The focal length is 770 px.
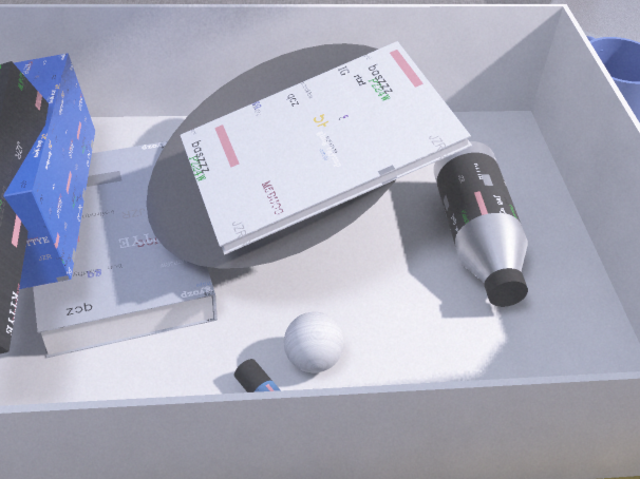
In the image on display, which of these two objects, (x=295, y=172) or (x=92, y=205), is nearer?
(x=295, y=172)

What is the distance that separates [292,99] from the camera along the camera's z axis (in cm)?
58.5

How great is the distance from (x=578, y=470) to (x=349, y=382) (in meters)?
0.162

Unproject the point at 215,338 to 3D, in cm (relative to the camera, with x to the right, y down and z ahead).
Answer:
(-7.7, 7.3, 56.9)

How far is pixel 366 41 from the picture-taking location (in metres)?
0.709

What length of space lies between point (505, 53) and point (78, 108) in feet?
1.291

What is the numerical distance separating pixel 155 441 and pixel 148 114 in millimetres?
405

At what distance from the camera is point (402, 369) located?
55.9 centimetres

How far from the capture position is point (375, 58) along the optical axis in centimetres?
59.1

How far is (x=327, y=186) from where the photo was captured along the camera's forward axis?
51.9 cm

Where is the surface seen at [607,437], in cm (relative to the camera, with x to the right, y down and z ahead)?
(17.5, 12.1, 46.9)

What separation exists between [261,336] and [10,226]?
19.5 cm

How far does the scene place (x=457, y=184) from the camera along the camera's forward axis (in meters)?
0.632

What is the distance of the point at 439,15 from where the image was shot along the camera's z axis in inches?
27.42

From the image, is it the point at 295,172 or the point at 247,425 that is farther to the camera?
the point at 295,172

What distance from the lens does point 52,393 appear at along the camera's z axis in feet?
1.738

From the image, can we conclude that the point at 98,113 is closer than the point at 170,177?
No
